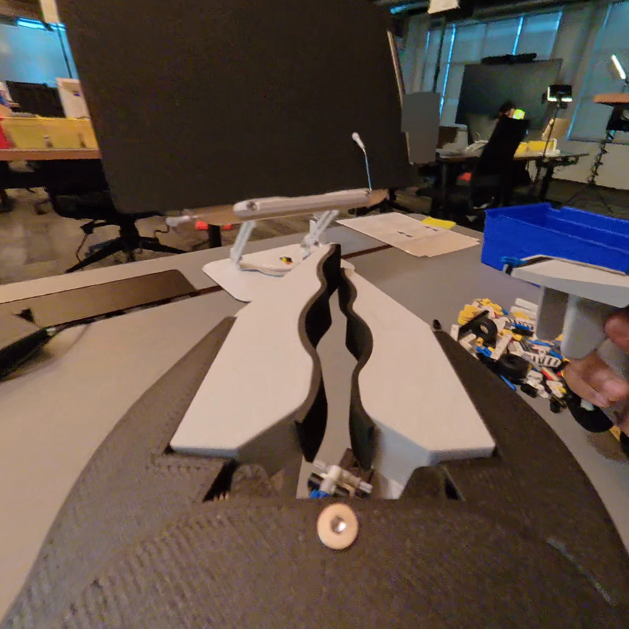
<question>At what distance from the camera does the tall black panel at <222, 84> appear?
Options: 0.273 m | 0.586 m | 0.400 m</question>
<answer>0.400 m</answer>
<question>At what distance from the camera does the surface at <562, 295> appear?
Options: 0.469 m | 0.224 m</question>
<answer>0.224 m</answer>
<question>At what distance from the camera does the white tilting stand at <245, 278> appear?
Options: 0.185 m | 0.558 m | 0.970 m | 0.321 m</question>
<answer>0.558 m</answer>
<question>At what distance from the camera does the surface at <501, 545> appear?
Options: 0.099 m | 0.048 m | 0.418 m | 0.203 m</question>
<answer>0.048 m</answer>
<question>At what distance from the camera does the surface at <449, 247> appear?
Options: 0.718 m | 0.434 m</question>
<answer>0.718 m</answer>
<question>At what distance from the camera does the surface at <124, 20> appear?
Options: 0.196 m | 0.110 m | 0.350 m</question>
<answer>0.350 m</answer>
